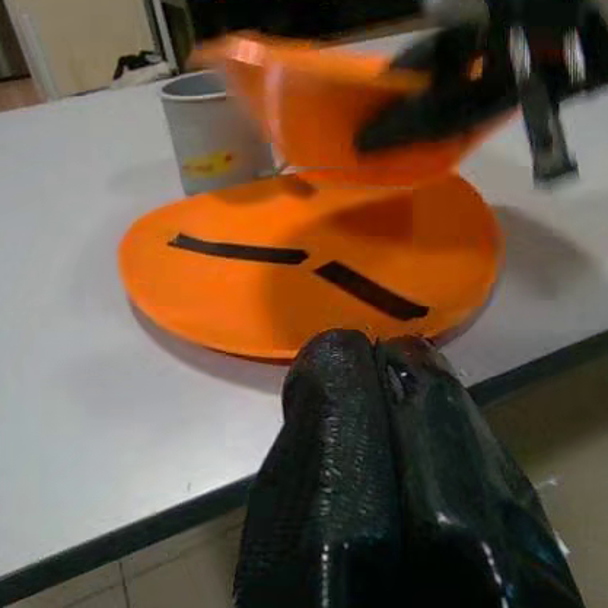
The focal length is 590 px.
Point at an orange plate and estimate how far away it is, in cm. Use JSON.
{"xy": [427, 241], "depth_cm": 36.0}
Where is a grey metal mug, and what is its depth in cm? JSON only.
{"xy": [220, 149], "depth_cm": 41.9}
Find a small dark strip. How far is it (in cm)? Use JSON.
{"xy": [337, 273], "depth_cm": 34.2}
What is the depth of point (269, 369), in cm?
28.4
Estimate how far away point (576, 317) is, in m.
0.300
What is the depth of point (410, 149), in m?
0.272
